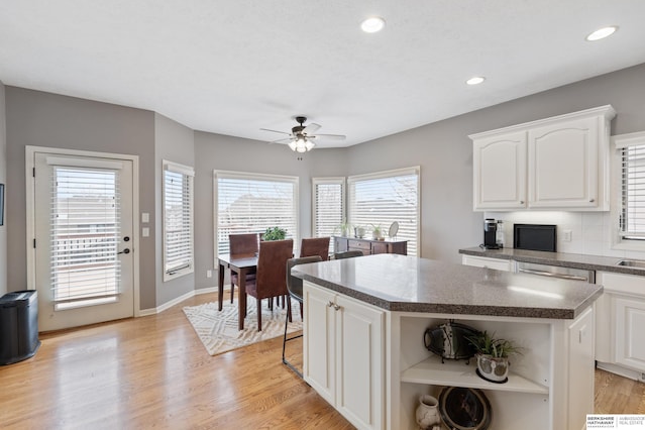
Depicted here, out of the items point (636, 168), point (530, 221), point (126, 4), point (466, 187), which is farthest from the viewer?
point (466, 187)

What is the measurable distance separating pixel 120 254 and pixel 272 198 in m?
2.58

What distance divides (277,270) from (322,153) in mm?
3182

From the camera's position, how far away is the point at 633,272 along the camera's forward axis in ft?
7.43

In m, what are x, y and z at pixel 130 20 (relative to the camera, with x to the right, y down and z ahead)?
(-1.33, -1.35, 2.05)

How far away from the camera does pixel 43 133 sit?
3267mm

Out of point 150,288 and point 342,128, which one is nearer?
point 150,288

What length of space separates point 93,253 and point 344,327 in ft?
11.0

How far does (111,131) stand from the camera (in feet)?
11.9

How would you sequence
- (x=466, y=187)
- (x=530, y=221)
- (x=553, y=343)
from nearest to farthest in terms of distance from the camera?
(x=553, y=343)
(x=530, y=221)
(x=466, y=187)

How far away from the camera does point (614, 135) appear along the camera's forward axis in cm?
275

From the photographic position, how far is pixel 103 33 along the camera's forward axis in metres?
2.21

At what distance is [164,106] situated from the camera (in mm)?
3720

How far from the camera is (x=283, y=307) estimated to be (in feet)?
13.8

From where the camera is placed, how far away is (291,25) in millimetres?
2102

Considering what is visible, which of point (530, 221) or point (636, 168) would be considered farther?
point (530, 221)

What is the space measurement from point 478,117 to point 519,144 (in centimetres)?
88

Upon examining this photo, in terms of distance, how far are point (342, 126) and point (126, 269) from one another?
3557 mm

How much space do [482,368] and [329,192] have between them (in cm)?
475

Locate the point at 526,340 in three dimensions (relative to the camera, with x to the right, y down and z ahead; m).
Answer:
(1.00, 0.62, 1.44)

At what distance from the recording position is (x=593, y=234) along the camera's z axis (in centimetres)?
291

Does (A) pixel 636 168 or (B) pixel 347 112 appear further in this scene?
(B) pixel 347 112

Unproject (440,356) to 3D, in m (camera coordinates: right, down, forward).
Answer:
(0.66, 0.80, 1.66)
